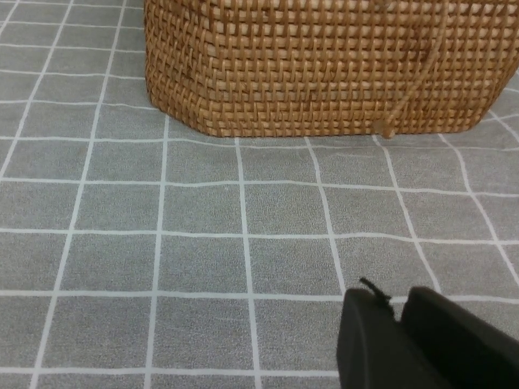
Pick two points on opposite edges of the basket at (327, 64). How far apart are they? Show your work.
True size ~ 23.0 cm
Edges: (145, 69), (516, 69)
Size in pixels = 516 - 145 = 371 px
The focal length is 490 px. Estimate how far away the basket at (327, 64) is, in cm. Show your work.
Depth = focal length * true size / size in pixels = 490 * 23.0 / 371 = 30.4 cm
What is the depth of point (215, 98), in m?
0.293
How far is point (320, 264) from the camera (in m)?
0.246
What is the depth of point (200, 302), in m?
0.226
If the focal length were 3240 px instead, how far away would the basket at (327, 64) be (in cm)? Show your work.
Depth = focal length * true size / size in pixels = 3240 * 23.0 / 371 = 200.9 cm
